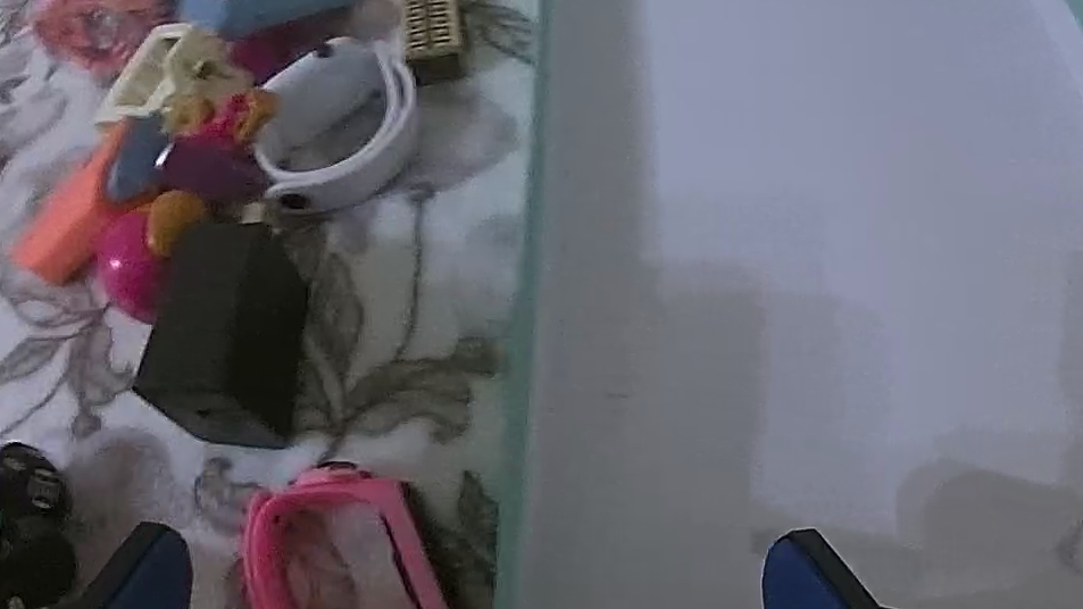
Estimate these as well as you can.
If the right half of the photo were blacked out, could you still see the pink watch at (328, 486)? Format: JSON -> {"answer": "yes"}
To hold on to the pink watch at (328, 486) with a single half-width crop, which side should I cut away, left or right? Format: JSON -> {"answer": "right"}
